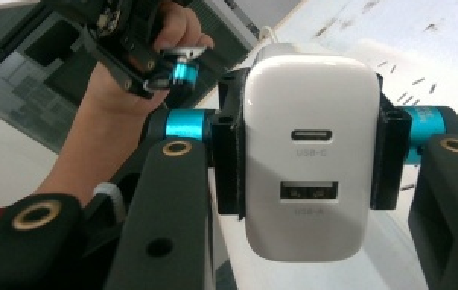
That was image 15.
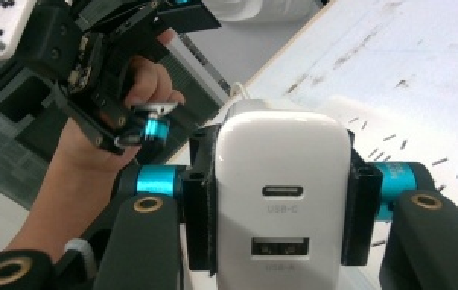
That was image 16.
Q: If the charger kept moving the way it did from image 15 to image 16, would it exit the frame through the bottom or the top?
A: the bottom
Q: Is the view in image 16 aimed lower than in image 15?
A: no
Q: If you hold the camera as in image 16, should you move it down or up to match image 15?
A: down
